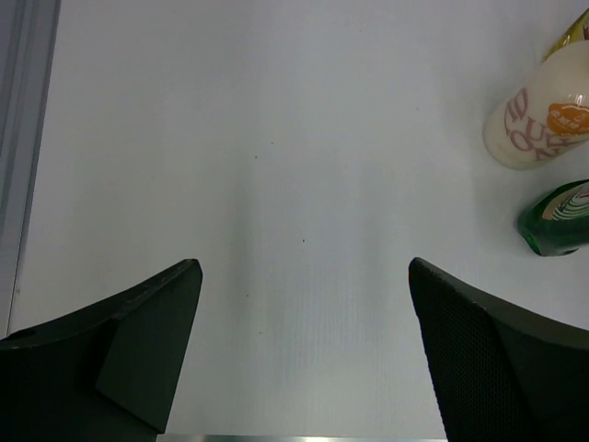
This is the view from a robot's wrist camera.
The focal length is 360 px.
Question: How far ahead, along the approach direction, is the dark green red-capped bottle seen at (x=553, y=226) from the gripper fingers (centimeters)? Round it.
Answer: 12 centimeters

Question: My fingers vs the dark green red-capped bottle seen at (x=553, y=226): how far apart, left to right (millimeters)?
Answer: 225 millimeters to the right

